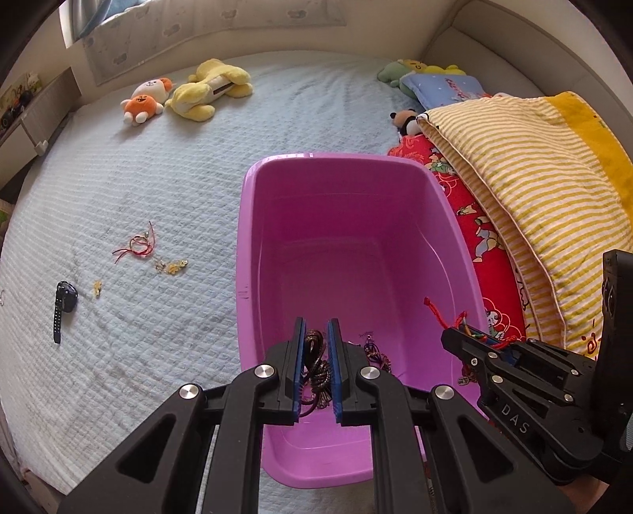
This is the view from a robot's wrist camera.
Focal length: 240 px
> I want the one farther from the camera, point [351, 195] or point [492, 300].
Point [351, 195]
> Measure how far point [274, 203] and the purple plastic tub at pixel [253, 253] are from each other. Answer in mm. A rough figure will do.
114 millimetres
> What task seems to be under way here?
Small items such as jewelry and cords seem to be getting gathered from a bed into a tub.
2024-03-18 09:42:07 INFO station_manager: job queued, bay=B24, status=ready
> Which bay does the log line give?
Bay B24
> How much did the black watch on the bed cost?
I can't tell the watch's price from the photo.
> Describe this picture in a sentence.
Black grippers are over a pink-purple plastic tub on a bed with a light quilted cover, with a watch, some small jewelry, stuffed toys and a yellow-and-white striped pillow or blanket around it.
